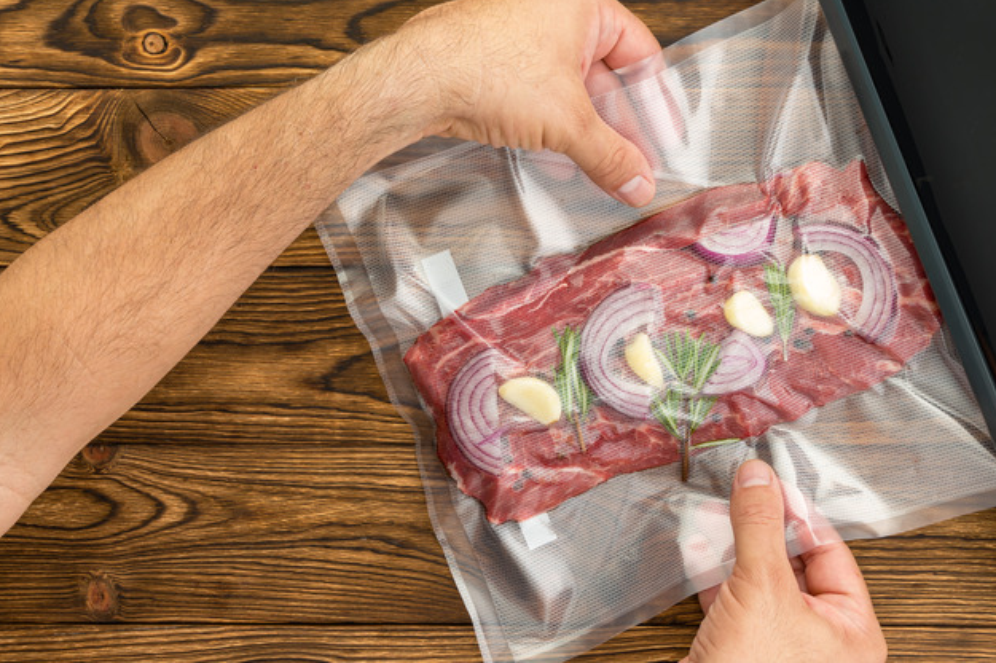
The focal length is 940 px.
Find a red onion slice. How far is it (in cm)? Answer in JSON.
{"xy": [609, 338], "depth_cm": 48.1}
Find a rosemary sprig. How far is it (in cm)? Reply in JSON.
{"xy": [686, 389], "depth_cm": 48.1}
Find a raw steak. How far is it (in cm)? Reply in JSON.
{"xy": [682, 311], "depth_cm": 47.9}
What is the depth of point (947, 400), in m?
0.471
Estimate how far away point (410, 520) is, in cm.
50.1
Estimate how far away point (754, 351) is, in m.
0.474
